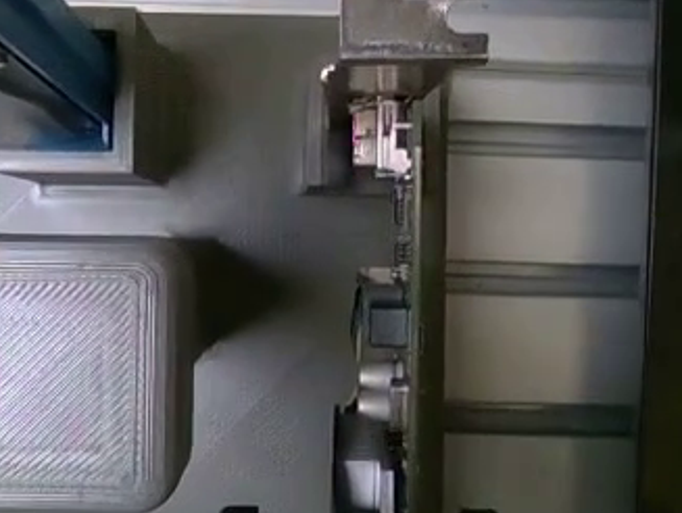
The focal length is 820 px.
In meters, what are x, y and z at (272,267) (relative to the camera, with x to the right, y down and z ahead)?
(-0.019, 0.003, 0.222)

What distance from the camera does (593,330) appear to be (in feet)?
0.759

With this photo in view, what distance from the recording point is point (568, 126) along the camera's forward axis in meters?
0.231

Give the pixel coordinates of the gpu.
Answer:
(426, 320)

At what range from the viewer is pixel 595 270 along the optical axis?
0.759 ft

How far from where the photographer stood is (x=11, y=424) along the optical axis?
80 mm

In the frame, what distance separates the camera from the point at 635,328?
9.12 inches

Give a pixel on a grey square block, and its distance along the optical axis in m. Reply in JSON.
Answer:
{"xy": [42, 370], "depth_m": 0.080}

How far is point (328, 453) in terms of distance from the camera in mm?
223

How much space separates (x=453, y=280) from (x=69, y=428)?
16.0 cm

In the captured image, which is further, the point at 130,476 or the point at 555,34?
the point at 555,34

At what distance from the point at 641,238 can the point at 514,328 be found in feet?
0.142

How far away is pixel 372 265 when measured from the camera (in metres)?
0.223

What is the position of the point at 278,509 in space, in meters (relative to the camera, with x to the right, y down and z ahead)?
(-0.017, 0.068, 0.222)

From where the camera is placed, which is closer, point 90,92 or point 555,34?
point 90,92

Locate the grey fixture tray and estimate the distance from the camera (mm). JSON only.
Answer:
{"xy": [259, 340], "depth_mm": 222}

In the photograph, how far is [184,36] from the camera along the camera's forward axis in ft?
0.723

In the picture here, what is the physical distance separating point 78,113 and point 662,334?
157 millimetres

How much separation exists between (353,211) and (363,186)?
14 millimetres

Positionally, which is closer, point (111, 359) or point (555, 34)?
point (111, 359)
